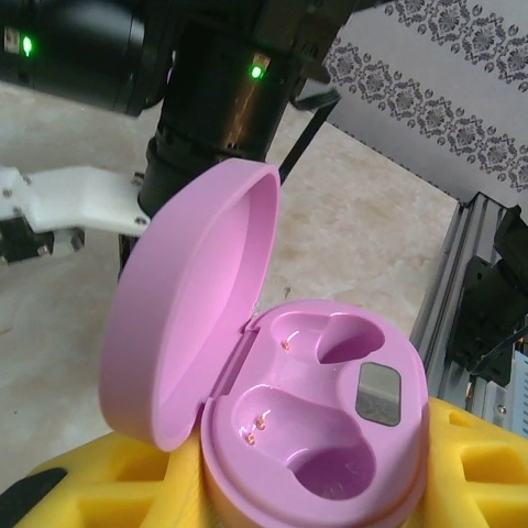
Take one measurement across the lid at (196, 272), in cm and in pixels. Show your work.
True size ≈ 4.8 cm
Edges: (124, 432), (247, 161)
Apparent size = √((247 − 124)² + (432 − 161)²) = 298 px
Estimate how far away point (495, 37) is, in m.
0.630
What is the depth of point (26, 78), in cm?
15.9
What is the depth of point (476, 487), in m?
0.059
